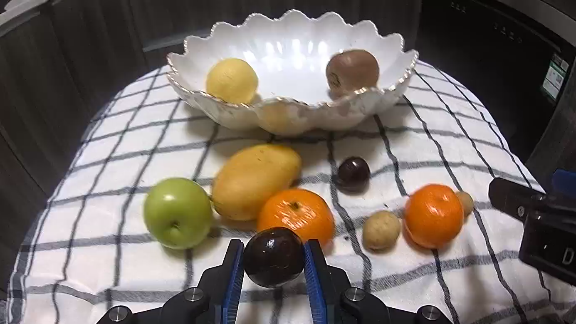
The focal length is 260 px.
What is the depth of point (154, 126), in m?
0.28
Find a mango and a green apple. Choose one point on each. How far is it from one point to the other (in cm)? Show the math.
Mango: pixel (256, 186), depth ≈ 16.6 cm
Green apple: pixel (178, 218), depth ≈ 14.9 cm
Offset across the image ≈ 5.1 cm
Depth offset = 16.6 - 14.9 = 1.7 cm
Distance = √(offset across the image² + depth offset²) = √(5.1² + 1.7²) = 5.4 cm
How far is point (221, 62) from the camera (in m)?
0.24
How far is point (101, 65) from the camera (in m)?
0.77
